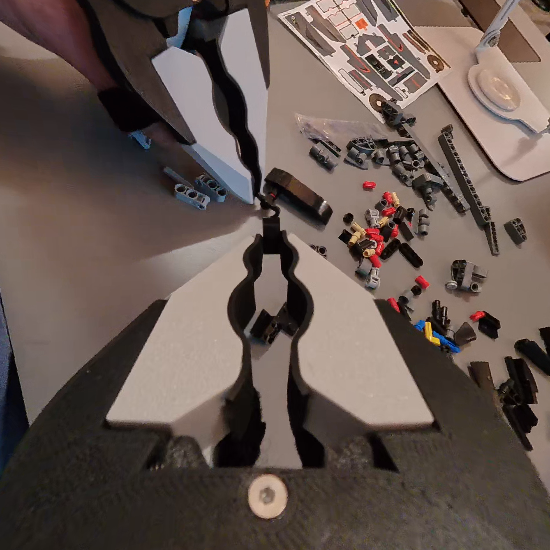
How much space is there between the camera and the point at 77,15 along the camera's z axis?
0.143 m

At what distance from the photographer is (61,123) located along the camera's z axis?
211mm

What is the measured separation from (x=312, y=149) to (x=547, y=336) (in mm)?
249

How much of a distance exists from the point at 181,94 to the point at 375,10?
1.125ft

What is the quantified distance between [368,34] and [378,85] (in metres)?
0.073

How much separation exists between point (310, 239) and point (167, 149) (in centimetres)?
12.0

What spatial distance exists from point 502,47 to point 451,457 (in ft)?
2.002

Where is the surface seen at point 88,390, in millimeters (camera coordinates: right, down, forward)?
(-39, 24, 69)

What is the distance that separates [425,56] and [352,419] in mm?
448

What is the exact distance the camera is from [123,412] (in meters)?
0.065

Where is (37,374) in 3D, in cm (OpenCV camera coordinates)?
(-11.6, 4.8, 16.1)

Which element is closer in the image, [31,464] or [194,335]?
[31,464]

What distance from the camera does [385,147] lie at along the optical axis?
306mm

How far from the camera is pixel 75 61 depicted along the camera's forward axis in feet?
0.513

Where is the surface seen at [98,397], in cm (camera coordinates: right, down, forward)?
(-3.6, 2.5, 6.8)

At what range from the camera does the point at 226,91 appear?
0.185 m

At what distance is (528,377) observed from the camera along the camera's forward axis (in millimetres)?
251

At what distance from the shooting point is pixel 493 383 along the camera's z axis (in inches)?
9.47

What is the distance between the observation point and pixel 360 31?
0.356 meters

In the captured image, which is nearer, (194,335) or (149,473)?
(149,473)
